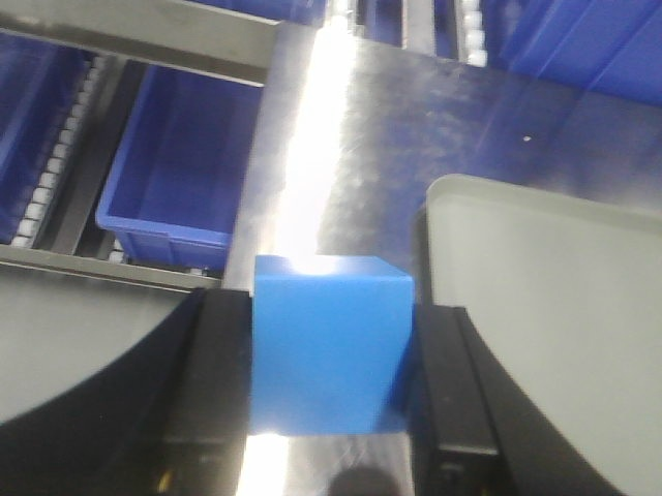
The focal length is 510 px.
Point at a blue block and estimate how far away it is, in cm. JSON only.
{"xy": [332, 315], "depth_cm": 10.5}
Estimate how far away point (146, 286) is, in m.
1.000
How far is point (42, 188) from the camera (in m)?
0.933
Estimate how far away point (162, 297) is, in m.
1.031
